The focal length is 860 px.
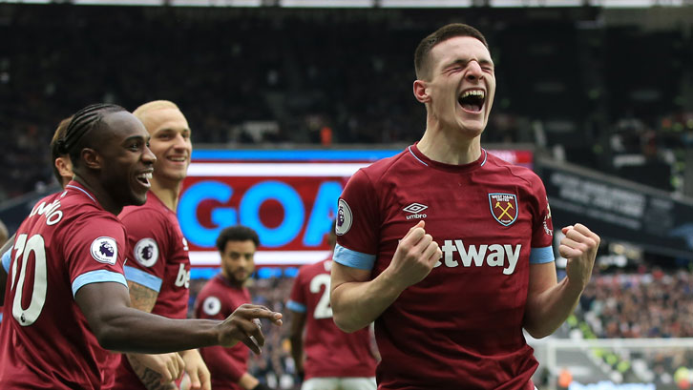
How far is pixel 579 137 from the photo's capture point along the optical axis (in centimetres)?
3272

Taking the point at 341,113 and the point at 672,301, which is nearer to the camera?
the point at 672,301

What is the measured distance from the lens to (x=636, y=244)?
18250 millimetres

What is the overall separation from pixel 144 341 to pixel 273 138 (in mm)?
25918

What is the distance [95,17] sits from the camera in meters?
32.5

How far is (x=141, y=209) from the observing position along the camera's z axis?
4.60 m

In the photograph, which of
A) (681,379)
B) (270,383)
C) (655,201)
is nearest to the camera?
(681,379)

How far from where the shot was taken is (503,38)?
116ft

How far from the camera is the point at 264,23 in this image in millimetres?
33656

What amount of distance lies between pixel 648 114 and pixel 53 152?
32.8 meters

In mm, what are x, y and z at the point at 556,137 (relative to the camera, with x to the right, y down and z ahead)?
(7970, -2169, 32594)

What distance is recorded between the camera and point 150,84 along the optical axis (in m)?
30.9

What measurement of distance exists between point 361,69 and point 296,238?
2051 cm

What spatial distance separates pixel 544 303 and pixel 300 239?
10.6 meters

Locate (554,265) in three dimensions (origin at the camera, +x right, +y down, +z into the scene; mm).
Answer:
(885, 301, 3670)

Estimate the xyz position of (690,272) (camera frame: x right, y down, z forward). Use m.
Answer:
(10.07, 2.26, 25.19)

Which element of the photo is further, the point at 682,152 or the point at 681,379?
the point at 682,152

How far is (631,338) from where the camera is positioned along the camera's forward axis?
2022 cm

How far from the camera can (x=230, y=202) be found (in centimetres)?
1370

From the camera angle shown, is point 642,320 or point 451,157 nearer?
point 451,157

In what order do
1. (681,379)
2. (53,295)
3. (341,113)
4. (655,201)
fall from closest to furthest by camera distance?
(53,295)
(681,379)
(655,201)
(341,113)

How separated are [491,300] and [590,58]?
34.2 metres

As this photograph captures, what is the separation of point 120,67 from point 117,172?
95.6 feet
